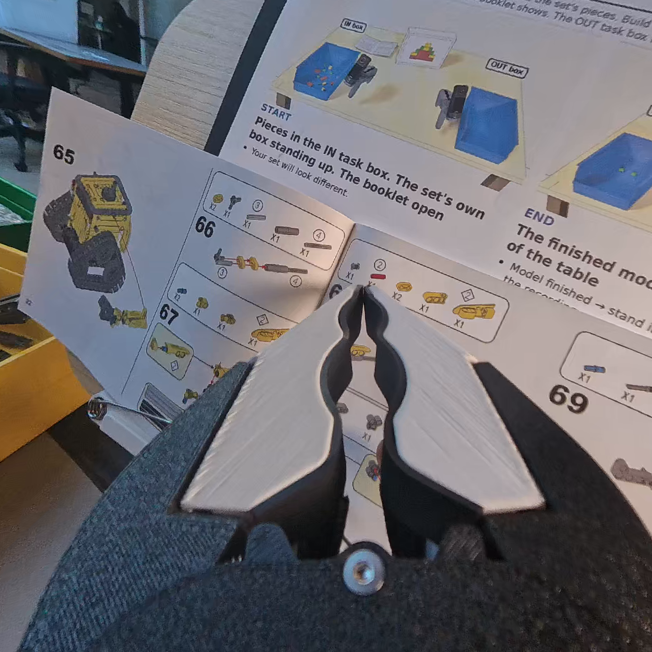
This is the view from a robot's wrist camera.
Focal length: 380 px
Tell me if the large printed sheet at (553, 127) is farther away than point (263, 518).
Yes
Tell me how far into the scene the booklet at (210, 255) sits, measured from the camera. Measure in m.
It's 0.175 m away.
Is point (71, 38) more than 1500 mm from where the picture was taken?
Yes
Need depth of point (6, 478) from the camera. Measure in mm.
The depth is 340 mm.
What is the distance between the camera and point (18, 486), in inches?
13.2 in, roughly.
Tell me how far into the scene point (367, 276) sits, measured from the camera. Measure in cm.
The depth is 15.8 cm.
